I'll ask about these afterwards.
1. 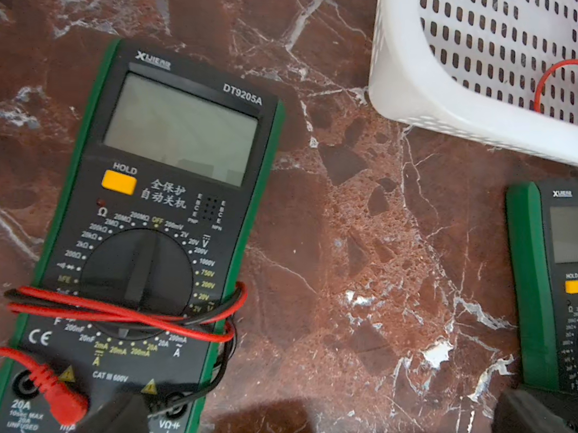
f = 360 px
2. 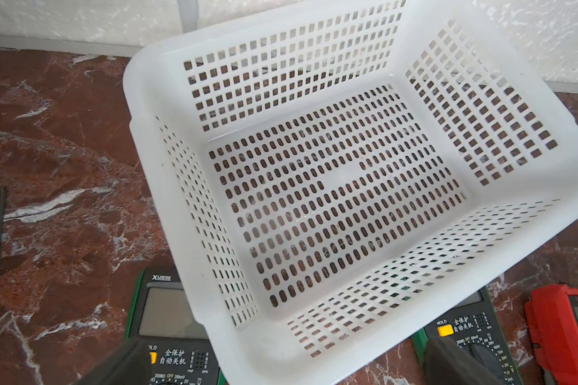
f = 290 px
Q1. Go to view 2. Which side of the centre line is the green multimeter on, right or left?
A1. Left.

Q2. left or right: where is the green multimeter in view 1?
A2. Right.

